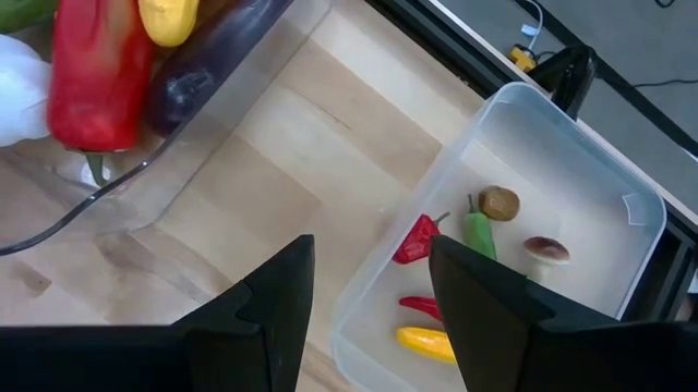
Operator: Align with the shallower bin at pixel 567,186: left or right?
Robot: right
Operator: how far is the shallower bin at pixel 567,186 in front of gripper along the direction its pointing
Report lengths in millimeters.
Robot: 140
